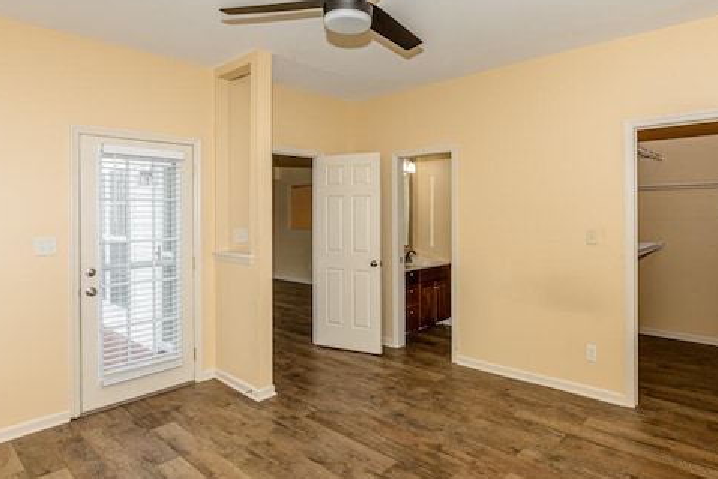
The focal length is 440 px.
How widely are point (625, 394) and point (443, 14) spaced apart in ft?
10.1

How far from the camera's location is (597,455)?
8.55ft

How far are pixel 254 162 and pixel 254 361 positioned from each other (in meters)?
1.61

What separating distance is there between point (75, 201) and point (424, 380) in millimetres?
3098

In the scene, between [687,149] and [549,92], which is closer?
[549,92]

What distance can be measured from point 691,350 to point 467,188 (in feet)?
9.97

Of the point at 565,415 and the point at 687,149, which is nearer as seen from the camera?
the point at 565,415

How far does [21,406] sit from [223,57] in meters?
2.96

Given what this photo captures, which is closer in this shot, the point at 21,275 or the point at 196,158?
the point at 21,275

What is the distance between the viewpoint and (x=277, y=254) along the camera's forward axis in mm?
9962

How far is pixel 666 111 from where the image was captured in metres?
2.96

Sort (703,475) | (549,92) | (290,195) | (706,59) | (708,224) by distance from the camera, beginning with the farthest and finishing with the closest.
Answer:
(290,195) → (708,224) → (549,92) → (706,59) → (703,475)

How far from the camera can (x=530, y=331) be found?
3.75 meters

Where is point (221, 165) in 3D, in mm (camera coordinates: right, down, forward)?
(-1232, -673, 4102)

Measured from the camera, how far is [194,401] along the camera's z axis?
3.65 m

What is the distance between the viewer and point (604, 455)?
8.53 ft

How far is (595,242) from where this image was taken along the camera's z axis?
335 cm

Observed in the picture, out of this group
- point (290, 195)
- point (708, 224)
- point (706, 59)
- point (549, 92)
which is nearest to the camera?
point (706, 59)

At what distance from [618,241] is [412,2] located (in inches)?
90.1

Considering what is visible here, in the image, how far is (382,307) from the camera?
196 inches

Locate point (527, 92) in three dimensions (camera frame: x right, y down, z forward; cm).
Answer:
(147, -127, 368)

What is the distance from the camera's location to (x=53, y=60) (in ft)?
10.8

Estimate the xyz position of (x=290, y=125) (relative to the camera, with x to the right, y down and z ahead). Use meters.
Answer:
(-0.70, -1.20, 4.68)
